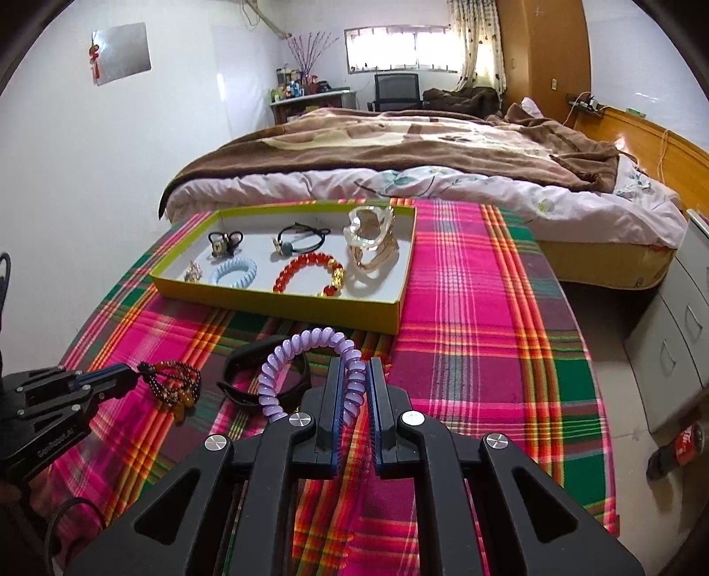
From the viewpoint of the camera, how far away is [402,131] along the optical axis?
3.304 feet

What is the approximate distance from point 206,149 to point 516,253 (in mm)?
1972

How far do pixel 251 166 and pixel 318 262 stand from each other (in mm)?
634

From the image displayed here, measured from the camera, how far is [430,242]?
0.284 metres

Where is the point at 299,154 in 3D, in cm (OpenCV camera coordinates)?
(-17.2, -46.0, 78.4)

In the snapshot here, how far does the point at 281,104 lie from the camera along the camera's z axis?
2064 mm

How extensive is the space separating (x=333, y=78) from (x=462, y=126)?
5.802 feet

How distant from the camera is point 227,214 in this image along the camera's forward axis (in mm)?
349

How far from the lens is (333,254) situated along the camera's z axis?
279 millimetres

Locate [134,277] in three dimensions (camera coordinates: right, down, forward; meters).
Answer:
(-0.333, -0.031, 0.317)

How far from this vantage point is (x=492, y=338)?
0.609 ft

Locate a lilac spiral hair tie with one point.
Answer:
[311, 349]

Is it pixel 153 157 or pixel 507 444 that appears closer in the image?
pixel 507 444

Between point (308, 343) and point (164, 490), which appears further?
point (308, 343)

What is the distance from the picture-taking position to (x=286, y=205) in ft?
1.048

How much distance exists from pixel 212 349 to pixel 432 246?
23.8 cm

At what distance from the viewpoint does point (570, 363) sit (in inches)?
6.11

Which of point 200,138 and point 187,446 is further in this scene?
point 200,138
